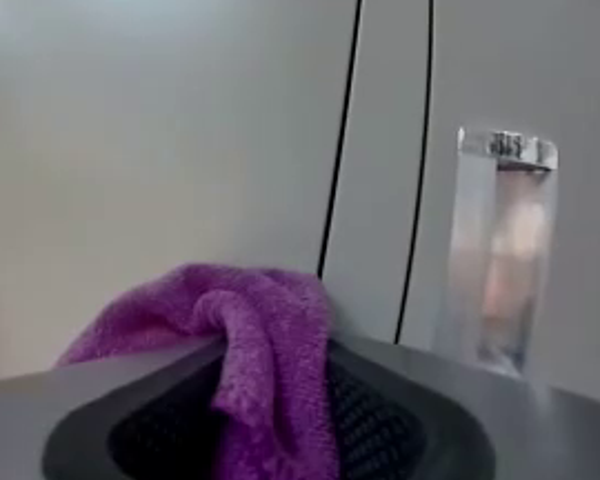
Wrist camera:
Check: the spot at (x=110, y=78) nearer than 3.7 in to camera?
No
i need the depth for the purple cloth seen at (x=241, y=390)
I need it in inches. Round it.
3 in
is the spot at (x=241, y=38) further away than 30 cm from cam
No
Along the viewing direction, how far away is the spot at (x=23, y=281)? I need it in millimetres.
136 mm
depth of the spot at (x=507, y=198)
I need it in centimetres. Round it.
12 cm
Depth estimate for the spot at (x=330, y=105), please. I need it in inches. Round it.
5 in
